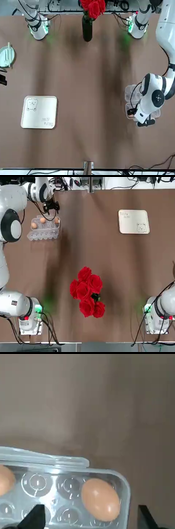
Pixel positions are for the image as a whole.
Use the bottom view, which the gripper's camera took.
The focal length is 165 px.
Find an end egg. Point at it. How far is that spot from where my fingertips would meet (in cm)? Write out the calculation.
Where the fingertips would meet: at (92, 508), depth ≈ 15.6 cm
End egg: at (100, 499), depth ≈ 19.3 cm
Forward = object depth - fingertip depth = 19.3 - 15.6 = 3.7 cm
Right of the fingertips ≈ 0.8 cm
Down from the fingertips ≈ 0.2 cm
Straight-line distance = sqrt(forward^2 + right^2 + down^2) = sqrt(3.7^2 + 0.8^2 + 0.2^2) = 3.8 cm
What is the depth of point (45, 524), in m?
0.23
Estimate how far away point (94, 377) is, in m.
0.21
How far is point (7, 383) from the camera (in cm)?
20.9
